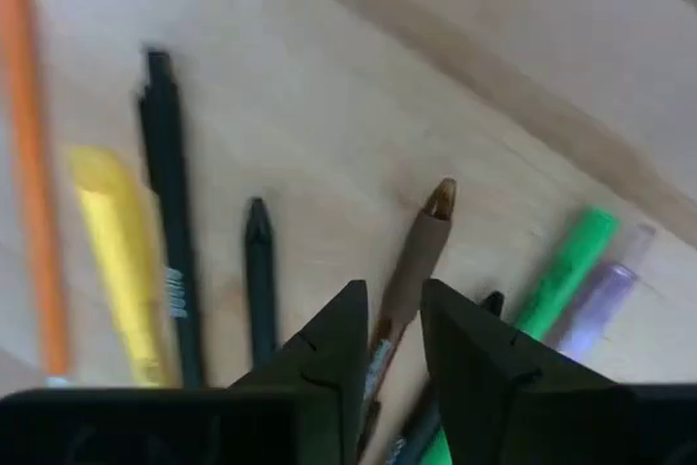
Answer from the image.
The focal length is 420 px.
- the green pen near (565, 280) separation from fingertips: 5cm.
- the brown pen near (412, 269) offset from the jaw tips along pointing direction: 2cm.
